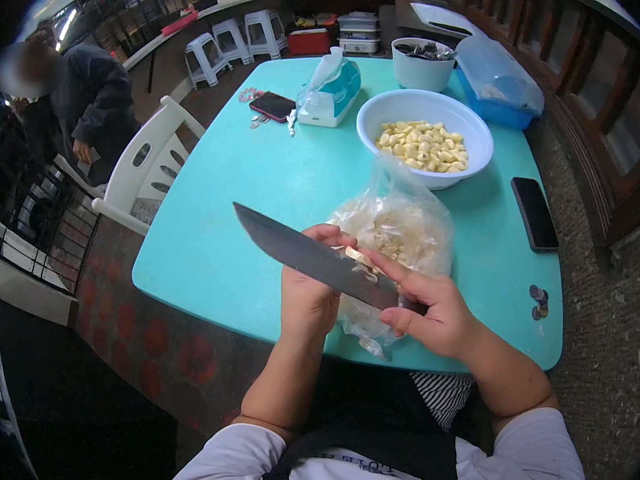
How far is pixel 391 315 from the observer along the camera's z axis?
7.66 inches

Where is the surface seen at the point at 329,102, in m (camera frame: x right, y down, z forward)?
(0.017, -0.300, 0.477)

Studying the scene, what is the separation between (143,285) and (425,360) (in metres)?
0.549

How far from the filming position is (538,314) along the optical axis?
27.6 cm

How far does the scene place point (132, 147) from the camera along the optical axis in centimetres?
52.4

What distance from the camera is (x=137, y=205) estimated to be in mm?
884

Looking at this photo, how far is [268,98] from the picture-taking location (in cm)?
62.5

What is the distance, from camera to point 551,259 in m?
0.306

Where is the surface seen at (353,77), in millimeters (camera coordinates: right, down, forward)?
(79, -418, 524)

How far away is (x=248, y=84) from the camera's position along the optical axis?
68.9 centimetres

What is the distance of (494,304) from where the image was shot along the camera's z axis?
30.9 cm

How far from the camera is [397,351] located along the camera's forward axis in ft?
1.020

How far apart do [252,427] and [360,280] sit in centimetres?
23.5

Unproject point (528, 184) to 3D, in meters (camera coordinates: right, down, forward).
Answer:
(0.447, -0.127, 0.379)

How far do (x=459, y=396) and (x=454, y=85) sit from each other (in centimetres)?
79.9
